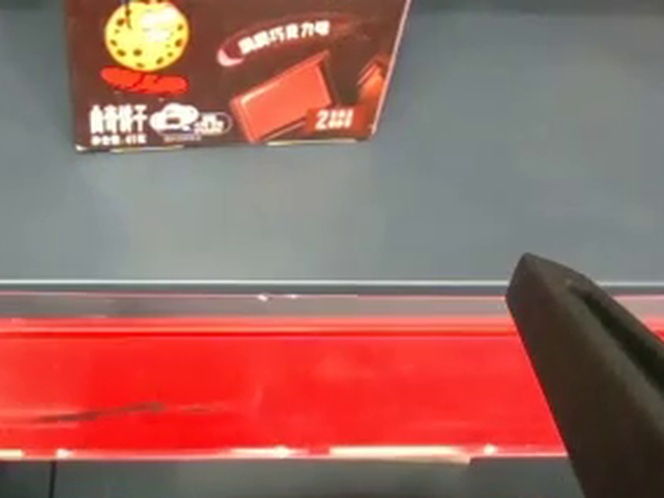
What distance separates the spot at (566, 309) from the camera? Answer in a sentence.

It's roughly 0.115 metres from the lens.

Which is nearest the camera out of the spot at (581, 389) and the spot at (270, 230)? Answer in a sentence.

The spot at (581, 389) is the nearer one.

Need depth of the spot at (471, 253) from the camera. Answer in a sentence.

I'd say 0.220 metres.

